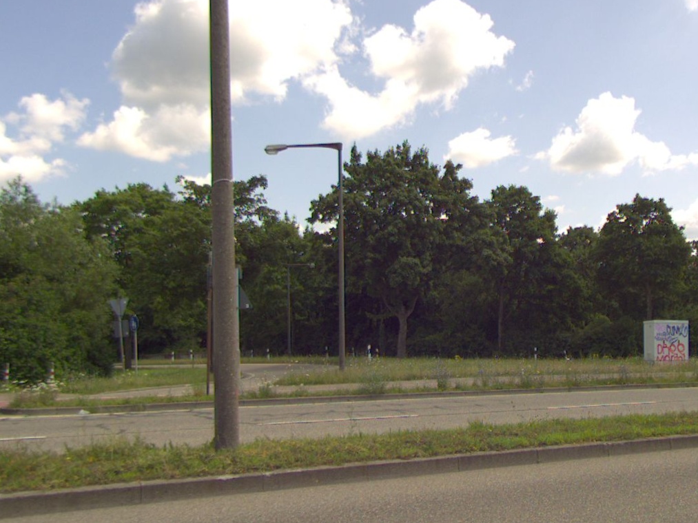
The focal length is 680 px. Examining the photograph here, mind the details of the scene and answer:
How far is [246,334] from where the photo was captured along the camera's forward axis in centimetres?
7805

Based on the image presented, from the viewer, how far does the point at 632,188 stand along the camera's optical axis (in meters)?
50.0

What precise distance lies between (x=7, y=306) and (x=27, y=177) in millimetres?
8668

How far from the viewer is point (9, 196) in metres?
33.9

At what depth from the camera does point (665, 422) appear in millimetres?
8050

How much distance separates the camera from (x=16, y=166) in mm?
33797

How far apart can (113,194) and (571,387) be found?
45056 mm

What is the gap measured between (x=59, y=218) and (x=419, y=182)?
21.1m

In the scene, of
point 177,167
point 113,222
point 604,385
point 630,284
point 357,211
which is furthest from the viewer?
point 630,284

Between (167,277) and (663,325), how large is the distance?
22.6m

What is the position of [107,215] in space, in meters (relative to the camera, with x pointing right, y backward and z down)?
(-17.49, -52.66, -3.16)

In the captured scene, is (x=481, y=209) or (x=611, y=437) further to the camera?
(x=481, y=209)

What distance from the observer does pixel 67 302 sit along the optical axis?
35.4m

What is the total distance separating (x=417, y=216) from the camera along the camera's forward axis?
140ft

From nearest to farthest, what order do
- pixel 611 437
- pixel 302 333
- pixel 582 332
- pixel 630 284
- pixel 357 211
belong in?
pixel 611 437 < pixel 357 211 < pixel 582 332 < pixel 630 284 < pixel 302 333

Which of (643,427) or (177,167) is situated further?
(177,167)

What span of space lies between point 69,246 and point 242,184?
28.8ft

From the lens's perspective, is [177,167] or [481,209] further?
[481,209]

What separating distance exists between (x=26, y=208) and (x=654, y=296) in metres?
49.9

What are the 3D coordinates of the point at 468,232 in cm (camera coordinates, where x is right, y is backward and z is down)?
(768, -4312, -176)

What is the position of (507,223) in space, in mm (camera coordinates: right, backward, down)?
(12449, -52312, -2818)

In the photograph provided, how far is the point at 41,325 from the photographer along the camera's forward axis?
28.8 meters

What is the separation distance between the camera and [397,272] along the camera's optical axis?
134 ft
